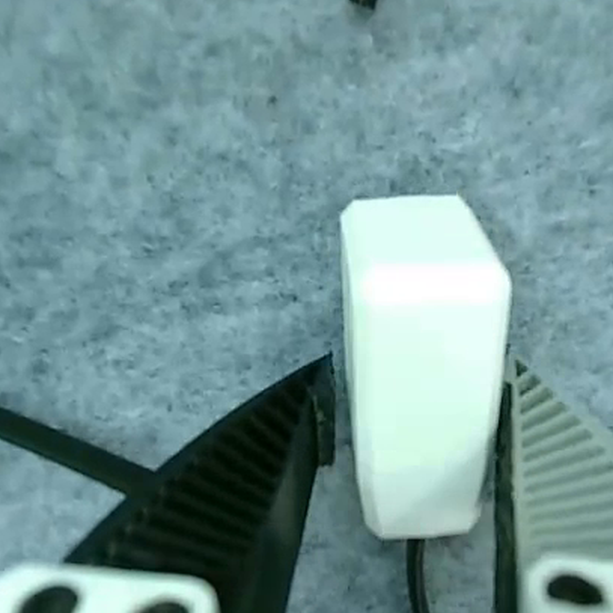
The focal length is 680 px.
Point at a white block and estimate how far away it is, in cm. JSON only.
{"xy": [426, 288], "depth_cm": 9.2}
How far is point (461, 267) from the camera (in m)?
0.093
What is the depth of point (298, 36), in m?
0.106
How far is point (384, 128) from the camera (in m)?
0.110
